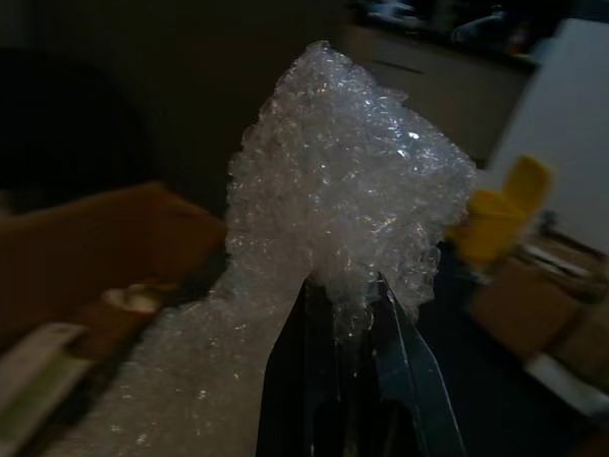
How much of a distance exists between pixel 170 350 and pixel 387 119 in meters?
0.10

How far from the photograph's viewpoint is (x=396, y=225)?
9.7cm

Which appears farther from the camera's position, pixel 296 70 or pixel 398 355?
pixel 296 70

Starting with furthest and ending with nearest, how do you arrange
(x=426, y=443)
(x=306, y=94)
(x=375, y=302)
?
(x=306, y=94) → (x=375, y=302) → (x=426, y=443)

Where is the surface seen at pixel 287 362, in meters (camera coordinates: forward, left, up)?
(0.075, 0.003, -0.024)

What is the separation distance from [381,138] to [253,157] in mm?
41

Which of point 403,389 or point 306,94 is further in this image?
point 306,94

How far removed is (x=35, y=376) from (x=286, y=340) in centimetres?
54.0

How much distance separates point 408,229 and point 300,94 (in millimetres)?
49

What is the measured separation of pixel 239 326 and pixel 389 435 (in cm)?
6.6

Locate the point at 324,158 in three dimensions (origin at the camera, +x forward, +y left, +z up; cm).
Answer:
(10.3, -0.5, 1.8)

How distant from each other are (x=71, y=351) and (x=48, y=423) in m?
0.10

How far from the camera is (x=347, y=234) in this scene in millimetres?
91

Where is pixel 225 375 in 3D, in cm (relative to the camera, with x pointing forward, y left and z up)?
(12.0, 2.2, -4.2)

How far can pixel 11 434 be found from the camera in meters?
0.45

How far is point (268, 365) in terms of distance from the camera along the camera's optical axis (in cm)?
7.7

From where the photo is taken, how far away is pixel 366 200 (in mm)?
97

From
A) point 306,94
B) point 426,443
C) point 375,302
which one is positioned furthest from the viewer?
point 306,94

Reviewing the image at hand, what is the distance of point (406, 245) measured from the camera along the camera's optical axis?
10.0 cm

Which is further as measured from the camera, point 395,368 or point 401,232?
point 401,232

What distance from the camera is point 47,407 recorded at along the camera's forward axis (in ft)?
1.56

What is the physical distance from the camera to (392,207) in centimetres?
9.8

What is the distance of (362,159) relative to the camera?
0.333 ft
